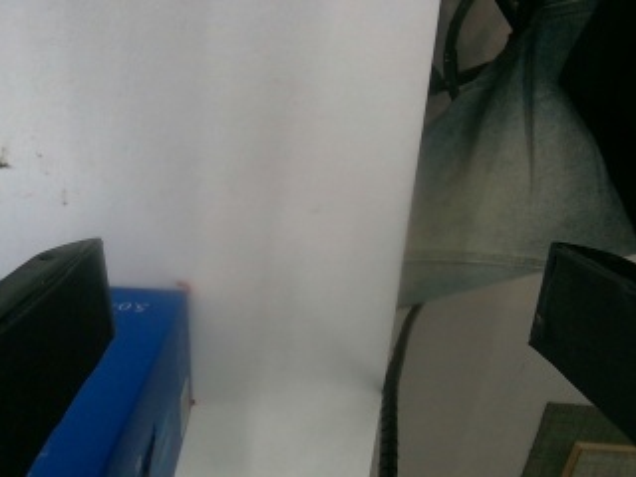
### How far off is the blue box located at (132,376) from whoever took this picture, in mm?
Its depth is about 200 mm.

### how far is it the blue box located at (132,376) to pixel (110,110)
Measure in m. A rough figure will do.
That's roughly 0.15 m.

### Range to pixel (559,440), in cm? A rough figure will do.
118 cm.

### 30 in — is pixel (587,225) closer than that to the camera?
Yes

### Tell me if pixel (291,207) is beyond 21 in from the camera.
No

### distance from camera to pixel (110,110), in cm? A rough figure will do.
It's 25 cm away.

